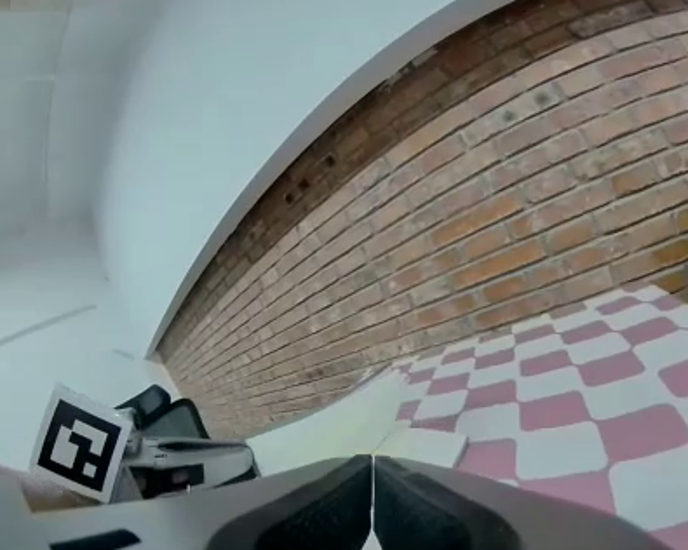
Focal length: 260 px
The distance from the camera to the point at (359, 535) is 0.07 meters.
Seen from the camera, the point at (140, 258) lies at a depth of 1.49 meters.
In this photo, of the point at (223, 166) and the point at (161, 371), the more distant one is the point at (161, 371).
